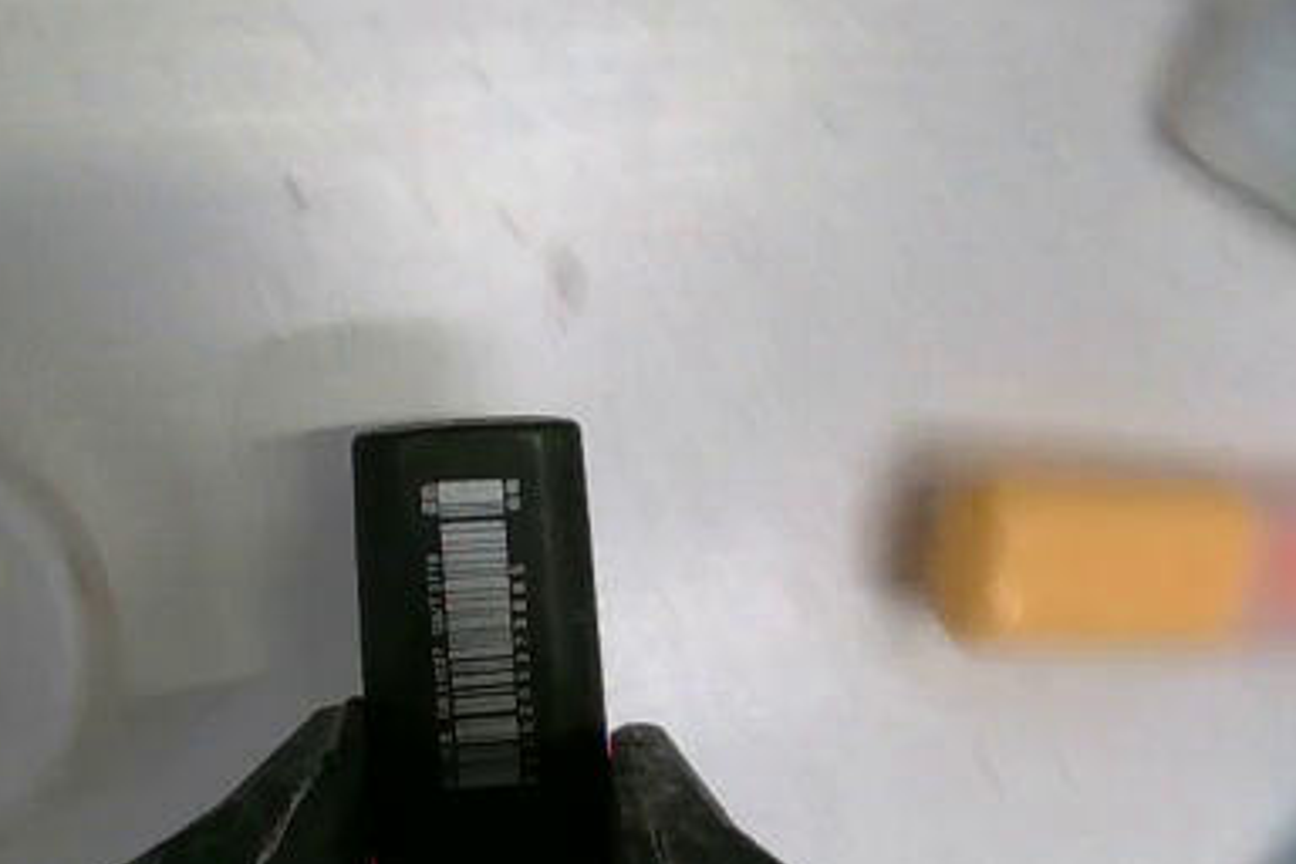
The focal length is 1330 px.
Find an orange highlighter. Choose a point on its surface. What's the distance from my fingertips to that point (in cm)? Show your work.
Where the fingertips would meet: at (493, 749), depth ≈ 14.9 cm
Orange highlighter: at (1044, 555), depth ≈ 17.2 cm
Ahead = object depth - fingertip depth = 17.2 - 14.9 = 2.3 cm
Right of the fingertips ≈ 7.1 cm
Down from the fingertips ≈ -2.3 cm
Total distance = √(ahead² + right² + down²) = √(2.3² + 7.1² + (-2.3)²) = 7.8 cm
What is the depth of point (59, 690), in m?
0.158
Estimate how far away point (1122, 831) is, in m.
0.208
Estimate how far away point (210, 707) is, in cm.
16.3
